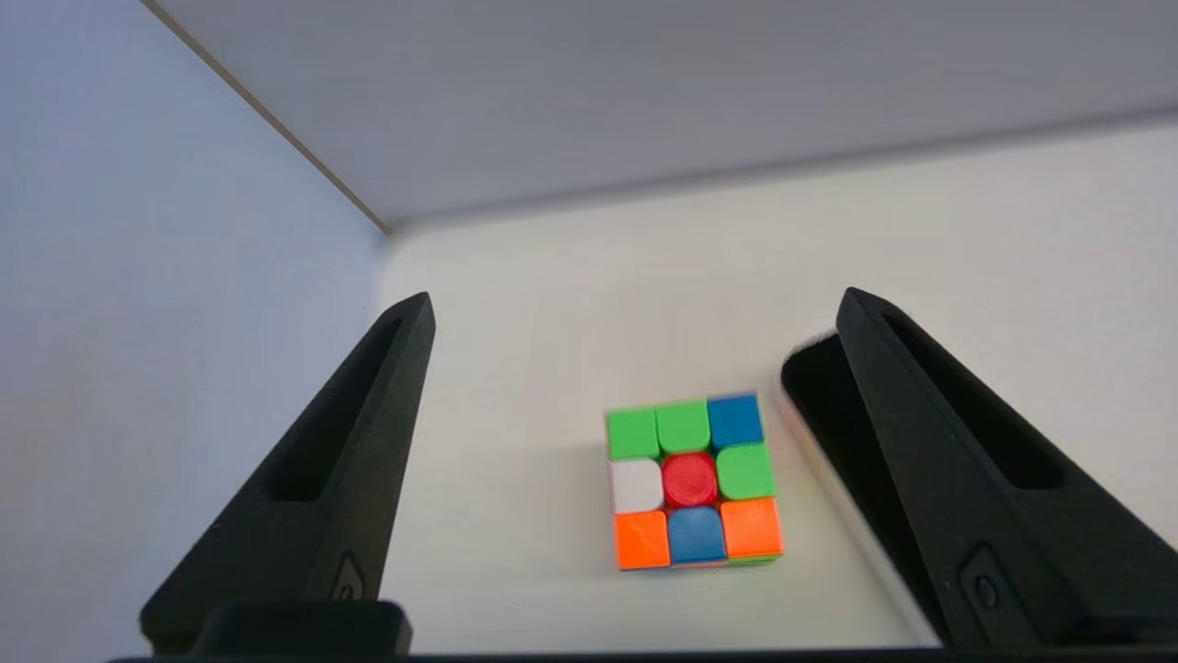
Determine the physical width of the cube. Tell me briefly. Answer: Roughly 58 millimeters.
